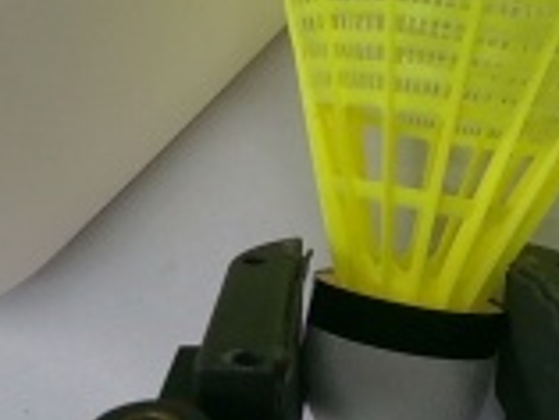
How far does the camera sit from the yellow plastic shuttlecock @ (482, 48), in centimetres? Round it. 8
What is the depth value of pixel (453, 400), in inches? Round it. 3
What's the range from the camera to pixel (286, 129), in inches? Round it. 6
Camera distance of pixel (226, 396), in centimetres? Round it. 7
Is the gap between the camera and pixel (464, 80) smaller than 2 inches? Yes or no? no
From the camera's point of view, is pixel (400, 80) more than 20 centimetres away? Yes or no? no
